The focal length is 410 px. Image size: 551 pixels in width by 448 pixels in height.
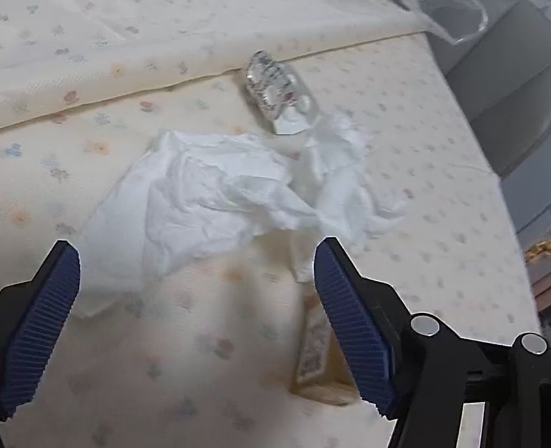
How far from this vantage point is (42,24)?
17.9cm

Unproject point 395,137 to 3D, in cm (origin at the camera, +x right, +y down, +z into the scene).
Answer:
(9.2, -6.1, 29.7)

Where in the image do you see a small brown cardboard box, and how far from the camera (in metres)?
(322, 363), 0.142 metres

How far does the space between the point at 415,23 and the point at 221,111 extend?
0.385m

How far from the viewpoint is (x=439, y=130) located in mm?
350

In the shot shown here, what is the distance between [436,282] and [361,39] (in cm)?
24.8

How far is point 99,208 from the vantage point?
5.87 inches

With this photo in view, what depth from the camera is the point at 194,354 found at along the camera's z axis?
14.4cm

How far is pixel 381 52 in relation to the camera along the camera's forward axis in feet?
1.265

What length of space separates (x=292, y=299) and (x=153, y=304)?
6.1 centimetres

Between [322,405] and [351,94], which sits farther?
[351,94]

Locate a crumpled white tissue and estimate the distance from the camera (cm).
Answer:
[228, 201], 14.1 cm

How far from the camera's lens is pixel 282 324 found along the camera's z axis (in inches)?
6.67

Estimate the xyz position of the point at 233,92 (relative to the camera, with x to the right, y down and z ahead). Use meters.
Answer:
(-0.024, -0.077, 0.230)

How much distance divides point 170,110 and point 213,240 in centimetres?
9.0

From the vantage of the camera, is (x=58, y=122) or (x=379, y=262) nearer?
(x=58, y=122)

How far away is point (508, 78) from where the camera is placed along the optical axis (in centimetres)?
63.0

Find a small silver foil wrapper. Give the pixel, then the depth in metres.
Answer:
[272,91], 0.212 metres

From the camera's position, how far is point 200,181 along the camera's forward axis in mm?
141

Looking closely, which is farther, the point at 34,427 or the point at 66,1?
the point at 66,1
